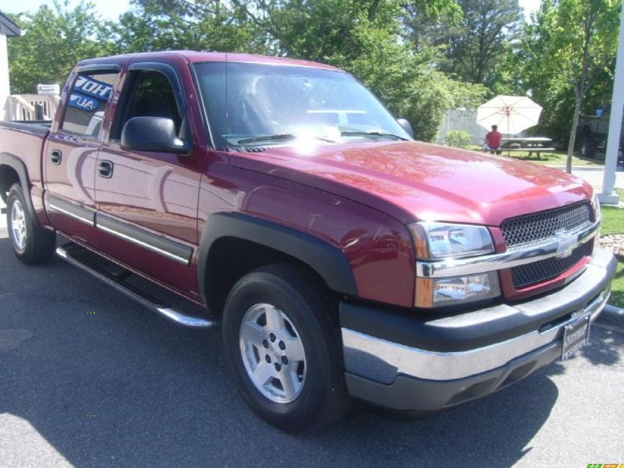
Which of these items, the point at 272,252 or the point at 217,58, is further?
the point at 217,58

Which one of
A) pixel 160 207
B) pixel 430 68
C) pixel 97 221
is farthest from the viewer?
pixel 430 68

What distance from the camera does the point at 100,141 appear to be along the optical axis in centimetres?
448

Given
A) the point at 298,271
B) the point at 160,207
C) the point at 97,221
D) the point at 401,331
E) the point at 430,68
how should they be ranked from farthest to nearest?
the point at 430,68
the point at 97,221
the point at 160,207
the point at 298,271
the point at 401,331

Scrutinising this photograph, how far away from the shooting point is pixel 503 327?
2.66 meters

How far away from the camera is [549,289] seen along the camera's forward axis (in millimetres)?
3058

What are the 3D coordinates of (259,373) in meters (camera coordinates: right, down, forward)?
(-0.28, 0.74, 3.30)

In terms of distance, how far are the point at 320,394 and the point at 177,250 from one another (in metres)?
1.37

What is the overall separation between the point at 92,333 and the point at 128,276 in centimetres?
54

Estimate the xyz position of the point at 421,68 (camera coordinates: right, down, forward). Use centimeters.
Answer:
(284, -430, 1621)

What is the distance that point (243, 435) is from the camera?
3.21 m

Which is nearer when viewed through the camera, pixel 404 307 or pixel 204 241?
pixel 404 307

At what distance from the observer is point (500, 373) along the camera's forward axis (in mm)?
2713

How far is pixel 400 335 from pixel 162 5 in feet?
81.7

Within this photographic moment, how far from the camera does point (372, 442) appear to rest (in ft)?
10.5

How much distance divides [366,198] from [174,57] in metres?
1.98

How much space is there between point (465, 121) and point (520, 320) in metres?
24.7

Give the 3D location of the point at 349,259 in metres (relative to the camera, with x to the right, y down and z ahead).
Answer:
(0.16, 0.11, 2.71)

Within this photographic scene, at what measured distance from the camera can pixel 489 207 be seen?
9.22ft

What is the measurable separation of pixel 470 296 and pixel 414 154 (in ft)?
4.28

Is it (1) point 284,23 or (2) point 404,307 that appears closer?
(2) point 404,307

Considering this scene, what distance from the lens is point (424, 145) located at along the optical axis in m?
4.25

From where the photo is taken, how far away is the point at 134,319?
15.8 feet
